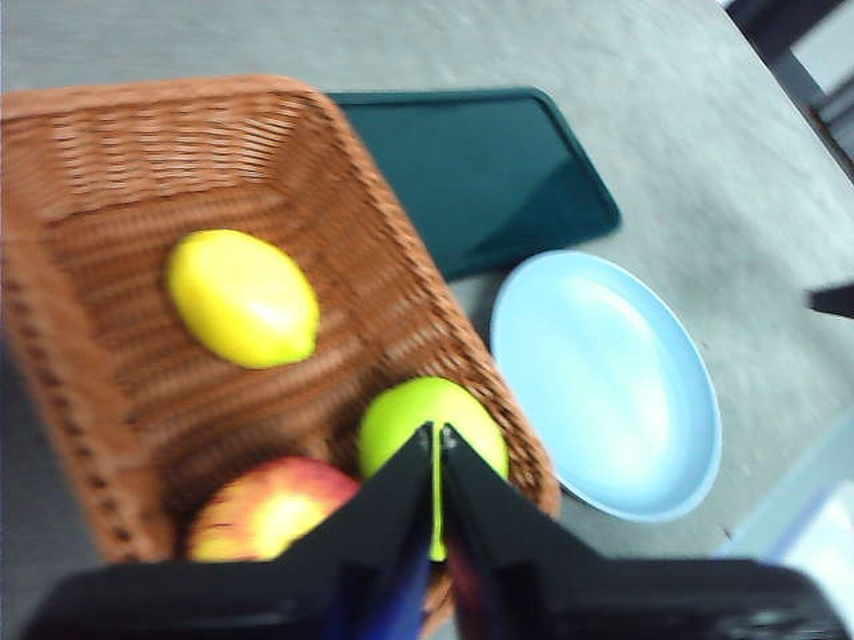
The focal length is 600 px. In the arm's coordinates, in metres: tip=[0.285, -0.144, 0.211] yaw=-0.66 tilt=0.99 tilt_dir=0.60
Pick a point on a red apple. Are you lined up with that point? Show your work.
Red apple: pixel (260, 512)
Going straight down, the gripper lands at: (258, 583)
Error right in the image ≈ -0.015 m
Error up in the image ≈ 0.013 m
Image right, in the arm's axes = (cos(yaw), sin(yaw)) = (cos(-0.66), sin(-0.66)) = (0.790, -0.613)
Image up, in the arm's axes = (-sin(yaw), cos(yaw)) = (0.613, 0.790)
Move = error right × image right + error up × image up = -0.015 × (0.790, -0.613) + 0.013 × (0.613, 0.790) = (-0.004, 0.019) m
Goal = tip + move = (0.285, -0.144) + (-0.004, 0.019) = (0.281, -0.125) m
Distance to move = √((-0.004)² + 0.019²) = 0.019 m
Lined up (within 0.02 m)? 0.019 < 0.02, so yes
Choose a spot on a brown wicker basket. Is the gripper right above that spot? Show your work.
Brown wicker basket: pixel (80, 175)
Going straight down, the gripper lands at: (258, 583)
Error right in the image ≈ -0.123 m
Error up in the image ≈ 0.178 m
Image right, in the arm's axes = (cos(yaw), sin(yaw)) = (cos(-0.66), sin(-0.66)) = (0.790, -0.613)
Image up, in the arm's axes = (-sin(yaw), cos(yaw)) = (0.613, 0.790)
Move = error right × image right + error up × image up = -0.123 × (0.790, -0.613) + 0.178 × (0.613, 0.790) = (0.012, 0.216) m
Goal = tip + move = (0.285, -0.144) + (0.012, 0.216) = (0.297, 0.072) m
Distance to move = √(0.012² + 0.216²) = 0.216 m
Lined up (within 0.02 m)? 0.216 ≥ 0.02, so no
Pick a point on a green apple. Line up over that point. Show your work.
Green apple: pixel (461, 407)
Going straight down, the gripper lands at: (258, 583)
Error right in the image ≈ 0.070 m
Error up in the image ≈ 0.072 m
Image right, in the arm's axes = (cos(yaw), sin(yaw)) = (cos(-0.66), sin(-0.66)) = (0.790, -0.613)
Image up, in the arm's axes = (-sin(yaw), cos(yaw)) = (0.613, 0.790)
Move = error right × image right + error up × image up = 0.070 × (0.790, -0.613) + 0.072 × (0.613, 0.790) = (0.099, 0.014) m
Goal = tip + move = (0.285, -0.144) + (0.099, 0.014) = (0.384, -0.130) m
Distance to move = √(0.099² + 0.014²) = 0.100 m
Lined up before the move (within 0.02 m)? 0.100 ≥ 0.02, so no
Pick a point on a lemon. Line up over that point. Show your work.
Lemon: pixel (243, 298)
Going straight down, the gripper lands at: (258, 583)
Error right in the image ≈ -0.037 m
Error up in the image ≈ 0.111 m
Image right, in the arm's axes = (cos(yaw), sin(yaw)) = (cos(-0.66), sin(-0.66)) = (0.790, -0.613)
Image up, in the arm's axes = (-sin(yaw), cos(yaw)) = (0.613, 0.790)
Move = error right × image right + error up × image up = -0.037 × (0.790, -0.613) + 0.111 × (0.613, 0.790) = (0.039, 0.110) m
Goal = tip + move = (0.285, -0.144) + (0.039, 0.110) = (0.324, -0.034) m
Distance to move = √(0.039² + 0.110²) = 0.117 m
Lined up before the move (within 0.02 m)? 0.117 ≥ 0.02, so no
